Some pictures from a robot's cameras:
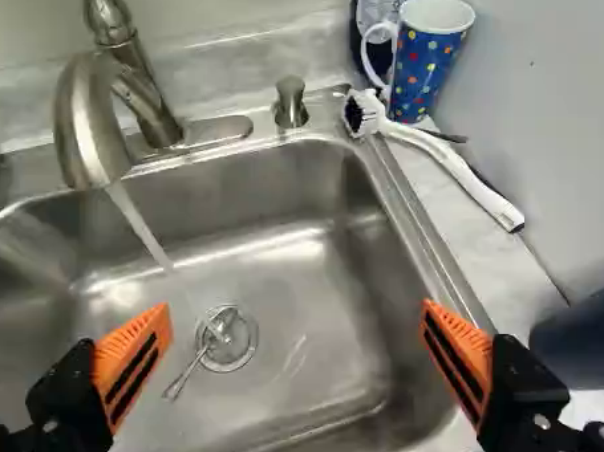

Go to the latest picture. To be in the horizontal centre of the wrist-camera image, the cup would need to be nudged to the left.
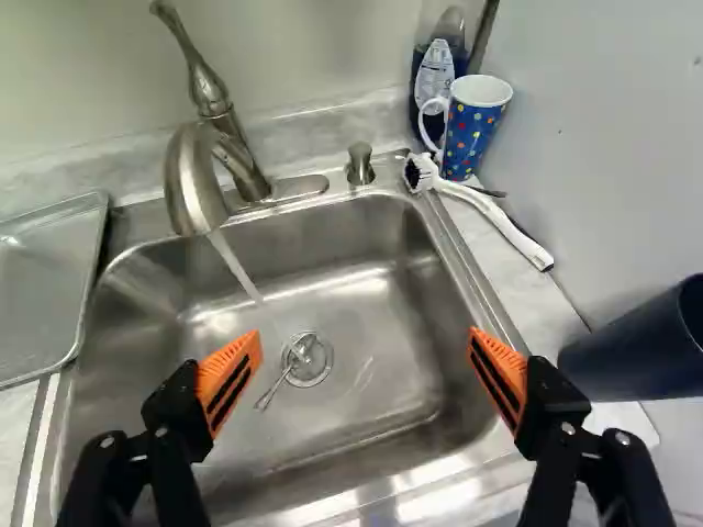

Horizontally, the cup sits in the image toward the right.
